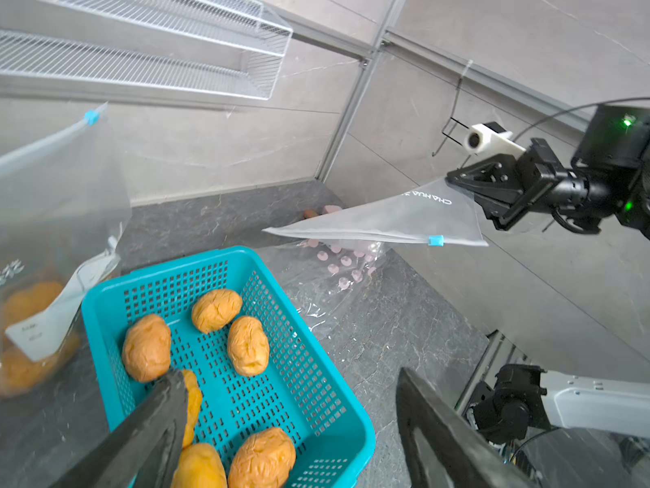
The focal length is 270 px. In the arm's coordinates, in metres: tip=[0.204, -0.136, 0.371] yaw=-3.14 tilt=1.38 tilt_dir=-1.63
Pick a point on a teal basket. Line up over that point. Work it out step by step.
Teal basket: at (299, 399)
Where the gripper would land: below the picture
Error right in the picture ≈ 0.117 m
Error up in the picture ≈ 0.143 m
Picture right, in the arm's axes = (cos(yaw), sin(yaw)) = (cos(-3.14), sin(-3.14)) = (-1.000, -0.002)
Picture up, in the arm's axes = (-sin(yaw), cos(yaw)) = (0.002, -1.000)
Move = error right × picture right + error up × picture up = 0.117 × (-1.000, -0.002) + 0.143 × (0.002, -1.000) = (-0.117, -0.143) m
Target = tip + move = (0.204, -0.136) + (-0.117, -0.143) = (0.087, -0.279) m
Length of the move = √((-0.117)² + (-0.143)²) = 0.185 m
Lined up to begin with (within 0.02 m)? 0.185 ≥ 0.02, so no
